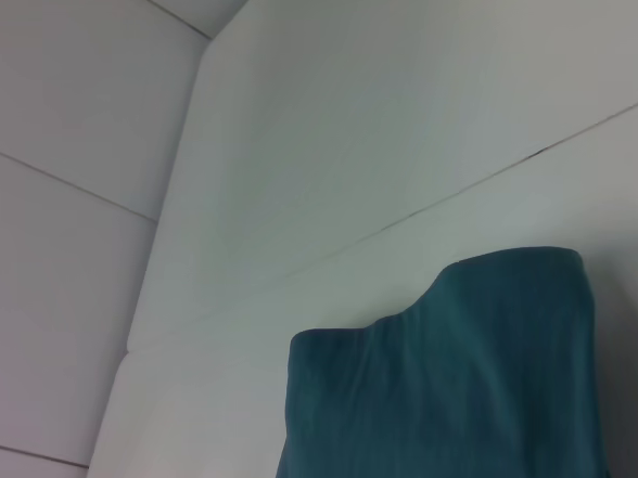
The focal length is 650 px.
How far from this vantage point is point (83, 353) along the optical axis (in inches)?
36.08

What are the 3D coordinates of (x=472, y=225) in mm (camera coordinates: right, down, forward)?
(105, -9, 447)

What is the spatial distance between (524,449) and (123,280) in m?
0.777

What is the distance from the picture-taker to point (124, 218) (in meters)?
1.017

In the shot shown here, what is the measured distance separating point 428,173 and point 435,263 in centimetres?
8.5

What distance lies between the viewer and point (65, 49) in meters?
1.037

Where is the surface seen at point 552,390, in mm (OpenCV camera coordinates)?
(113, 73, 318)

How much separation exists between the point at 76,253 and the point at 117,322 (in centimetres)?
11.6

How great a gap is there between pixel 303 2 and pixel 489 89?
0.474 meters

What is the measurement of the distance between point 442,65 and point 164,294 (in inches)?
20.10

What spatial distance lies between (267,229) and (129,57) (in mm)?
551

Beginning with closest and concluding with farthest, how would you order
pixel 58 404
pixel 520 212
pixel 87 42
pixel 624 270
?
1. pixel 624 270
2. pixel 520 212
3. pixel 58 404
4. pixel 87 42

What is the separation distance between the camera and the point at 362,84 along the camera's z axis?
660 millimetres

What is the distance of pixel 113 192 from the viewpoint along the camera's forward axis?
1.019 meters

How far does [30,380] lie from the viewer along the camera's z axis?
868mm

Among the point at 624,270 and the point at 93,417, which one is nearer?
the point at 624,270

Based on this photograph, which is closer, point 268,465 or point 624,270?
point 624,270

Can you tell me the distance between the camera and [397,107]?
23.13 inches

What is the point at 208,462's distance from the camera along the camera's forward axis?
24.33 inches

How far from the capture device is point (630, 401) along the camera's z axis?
1.022 ft

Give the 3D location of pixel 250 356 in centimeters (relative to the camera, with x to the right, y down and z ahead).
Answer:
(-6.6, 11.3, 63.2)

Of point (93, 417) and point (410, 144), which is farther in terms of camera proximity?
point (93, 417)

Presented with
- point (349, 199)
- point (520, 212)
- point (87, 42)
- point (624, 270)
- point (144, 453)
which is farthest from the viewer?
point (87, 42)
